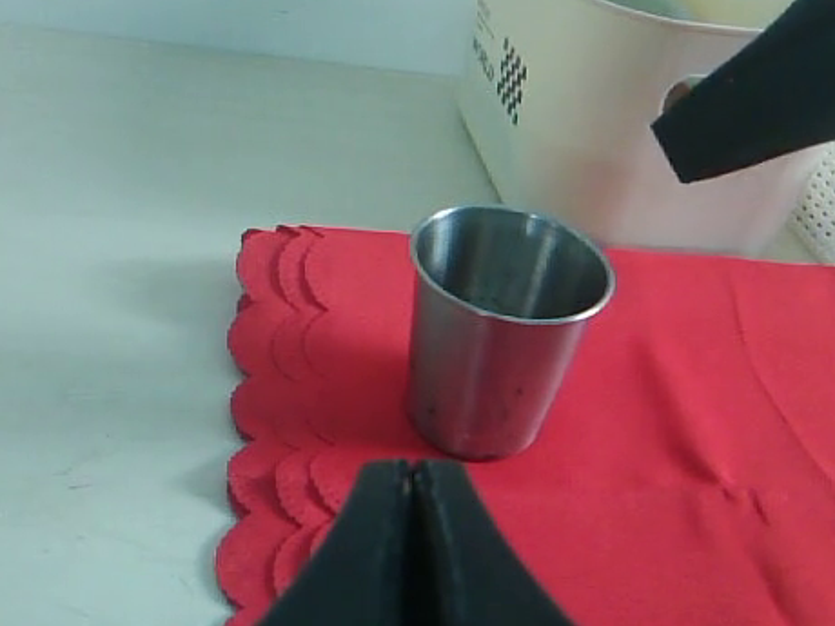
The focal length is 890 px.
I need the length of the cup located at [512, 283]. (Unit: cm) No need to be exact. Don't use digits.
Ten centimetres
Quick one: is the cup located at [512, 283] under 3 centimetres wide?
No
